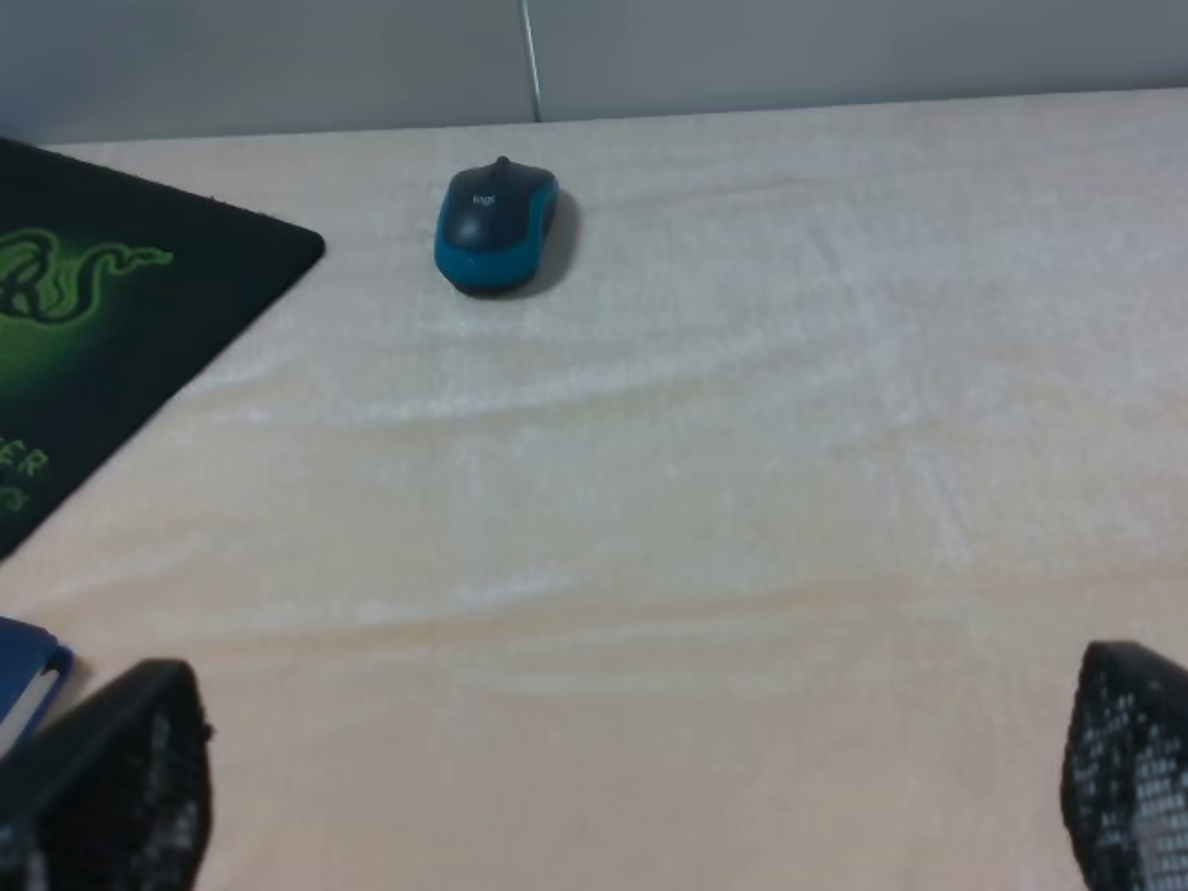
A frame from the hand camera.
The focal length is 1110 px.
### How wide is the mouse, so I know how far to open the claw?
~0.05 m

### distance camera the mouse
~0.55 m

